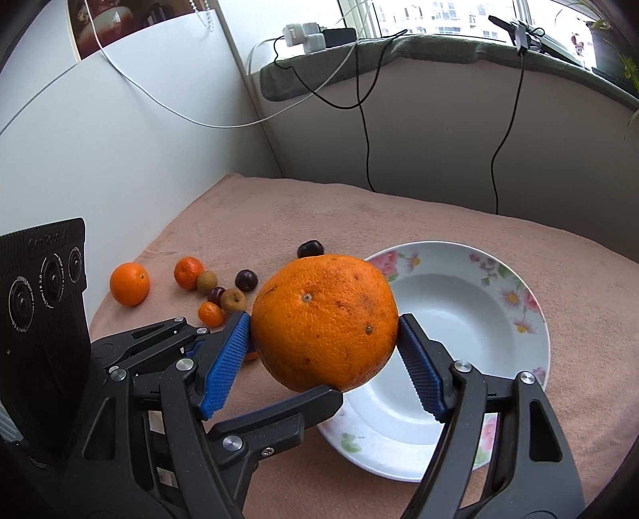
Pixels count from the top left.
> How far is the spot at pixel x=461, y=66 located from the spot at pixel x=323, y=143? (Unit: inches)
around 12.3 inches
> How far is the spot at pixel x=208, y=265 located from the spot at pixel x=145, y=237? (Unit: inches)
around 7.5 inches
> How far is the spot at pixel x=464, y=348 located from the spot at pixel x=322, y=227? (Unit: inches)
around 8.0 inches
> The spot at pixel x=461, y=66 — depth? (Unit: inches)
around 8.8 inches
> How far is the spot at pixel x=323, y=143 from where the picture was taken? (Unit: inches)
around 18.5 inches
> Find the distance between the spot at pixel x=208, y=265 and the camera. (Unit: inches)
around 12.1 inches
